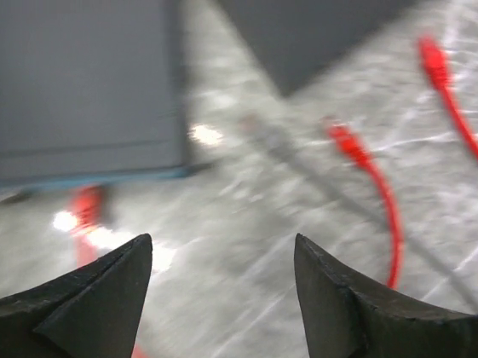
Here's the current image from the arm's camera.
Tell me whether the red plug at column 432, row 55 sits left of the fingers. Yes or no?
No
fingertips to the red plug at column 432, row 55, forward component along the gripper's pointing direction only? (in centimetres)
Estimated 14.1cm.
